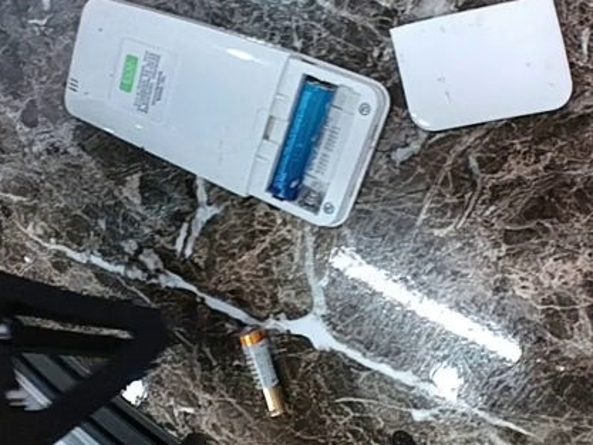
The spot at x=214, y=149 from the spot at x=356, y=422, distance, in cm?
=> 13 cm
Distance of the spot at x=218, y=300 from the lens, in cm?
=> 21 cm
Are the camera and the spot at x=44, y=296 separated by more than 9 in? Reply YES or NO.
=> NO
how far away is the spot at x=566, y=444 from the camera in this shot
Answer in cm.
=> 17 cm
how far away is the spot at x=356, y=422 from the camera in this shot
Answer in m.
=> 0.20 m
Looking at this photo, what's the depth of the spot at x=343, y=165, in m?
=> 0.16 m
